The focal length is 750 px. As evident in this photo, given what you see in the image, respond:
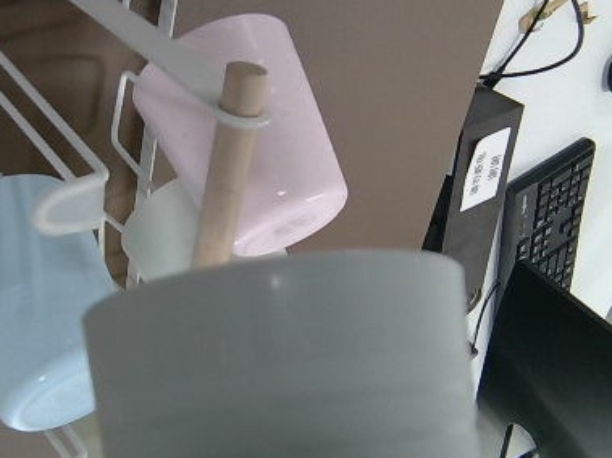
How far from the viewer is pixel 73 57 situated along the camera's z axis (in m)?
0.378

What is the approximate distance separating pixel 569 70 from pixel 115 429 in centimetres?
83.1

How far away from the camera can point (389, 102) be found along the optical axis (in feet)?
1.793

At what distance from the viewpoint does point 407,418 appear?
4.09 inches

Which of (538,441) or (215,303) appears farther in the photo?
(538,441)

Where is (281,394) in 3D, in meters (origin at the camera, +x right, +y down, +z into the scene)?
(-0.003, 0.022, 0.098)

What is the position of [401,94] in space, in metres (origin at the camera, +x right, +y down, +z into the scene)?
(0.068, -0.097, 0.549)

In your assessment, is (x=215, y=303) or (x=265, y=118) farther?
(x=265, y=118)

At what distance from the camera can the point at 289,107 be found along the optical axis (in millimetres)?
303

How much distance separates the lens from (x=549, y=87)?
0.845 m

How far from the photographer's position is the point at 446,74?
0.569 meters

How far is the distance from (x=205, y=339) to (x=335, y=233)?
489mm

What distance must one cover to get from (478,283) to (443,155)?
0.273 meters

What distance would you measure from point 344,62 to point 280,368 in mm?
422

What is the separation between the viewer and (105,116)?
1.336 feet

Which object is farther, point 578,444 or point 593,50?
point 593,50

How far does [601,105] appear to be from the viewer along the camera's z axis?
3.063 feet

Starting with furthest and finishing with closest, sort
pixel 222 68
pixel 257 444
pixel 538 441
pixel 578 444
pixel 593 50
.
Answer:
1. pixel 593 50
2. pixel 538 441
3. pixel 578 444
4. pixel 222 68
5. pixel 257 444

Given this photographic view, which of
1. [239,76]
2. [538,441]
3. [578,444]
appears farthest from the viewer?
[538,441]

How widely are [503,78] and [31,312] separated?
24.55 inches

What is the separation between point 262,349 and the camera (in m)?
0.098

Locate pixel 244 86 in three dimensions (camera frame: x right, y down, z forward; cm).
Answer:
(-1.9, -4.5, 23.3)

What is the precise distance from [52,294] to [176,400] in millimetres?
182
